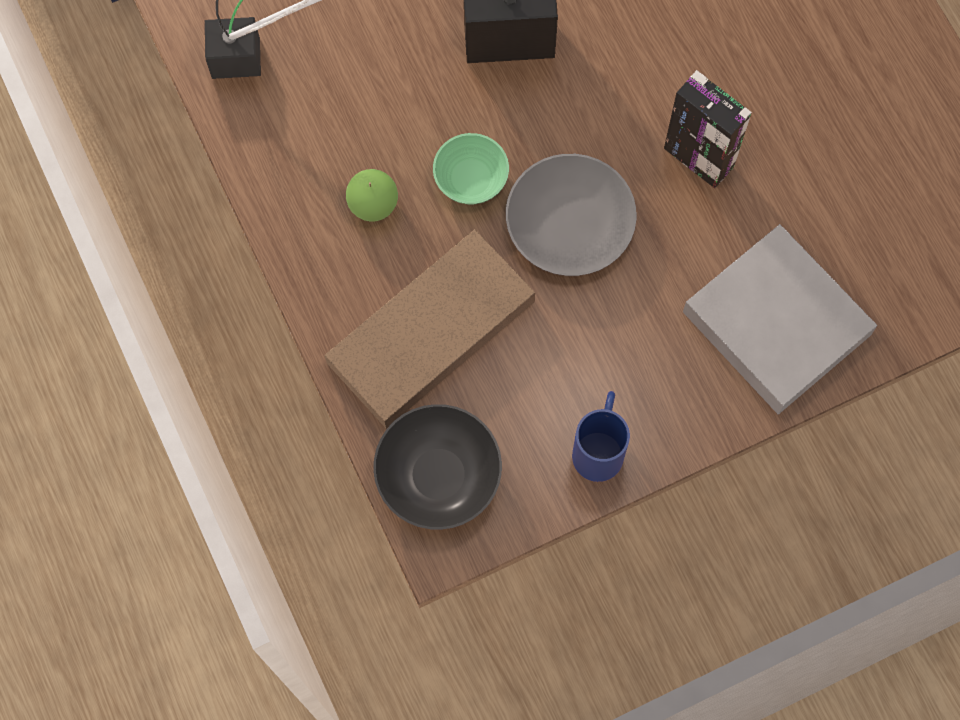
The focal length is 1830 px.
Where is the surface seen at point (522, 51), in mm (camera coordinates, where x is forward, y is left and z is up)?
(2466, -57, 416)

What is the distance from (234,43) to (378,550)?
1030 millimetres

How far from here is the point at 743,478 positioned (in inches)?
124.30

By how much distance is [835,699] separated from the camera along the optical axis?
3047 millimetres

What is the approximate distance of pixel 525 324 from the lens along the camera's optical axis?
2383mm

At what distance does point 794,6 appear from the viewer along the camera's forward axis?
98.97 inches

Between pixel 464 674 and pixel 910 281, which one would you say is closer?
pixel 910 281

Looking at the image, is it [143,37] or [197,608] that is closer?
[197,608]

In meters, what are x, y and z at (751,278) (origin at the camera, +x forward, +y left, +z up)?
(2.354, -0.350, 0.105)

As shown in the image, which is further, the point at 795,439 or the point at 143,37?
the point at 143,37

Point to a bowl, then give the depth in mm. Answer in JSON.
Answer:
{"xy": [571, 214], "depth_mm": 2423}

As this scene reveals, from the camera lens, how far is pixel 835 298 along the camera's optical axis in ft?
7.696

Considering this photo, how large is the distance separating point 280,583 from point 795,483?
0.901m

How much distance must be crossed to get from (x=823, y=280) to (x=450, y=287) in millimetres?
480

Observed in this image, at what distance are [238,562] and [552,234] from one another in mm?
630

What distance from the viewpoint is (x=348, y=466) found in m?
3.168

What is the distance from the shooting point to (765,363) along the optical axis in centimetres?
232.1

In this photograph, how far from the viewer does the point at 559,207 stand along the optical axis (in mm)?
2426
